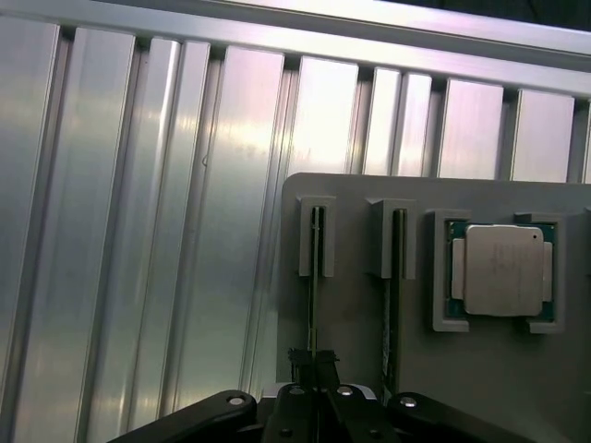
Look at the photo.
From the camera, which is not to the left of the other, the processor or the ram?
the processor
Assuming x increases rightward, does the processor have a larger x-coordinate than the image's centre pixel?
yes
